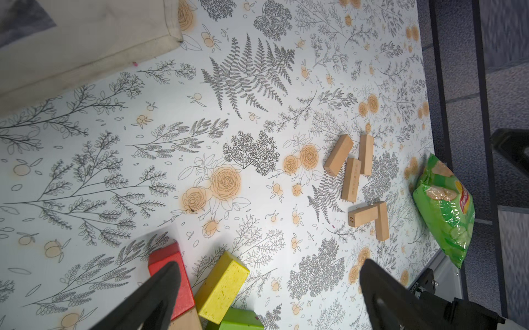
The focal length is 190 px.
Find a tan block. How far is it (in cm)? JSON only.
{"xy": [337, 158], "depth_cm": 32.2}
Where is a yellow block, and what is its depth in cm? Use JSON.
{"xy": [217, 292], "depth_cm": 20.2}
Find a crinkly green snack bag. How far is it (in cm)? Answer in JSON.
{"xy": [443, 198], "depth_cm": 42.0}
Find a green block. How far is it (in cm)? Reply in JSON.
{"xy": [239, 319], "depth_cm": 22.4}
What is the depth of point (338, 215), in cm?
34.2
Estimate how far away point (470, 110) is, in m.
0.528
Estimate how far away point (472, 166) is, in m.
0.548
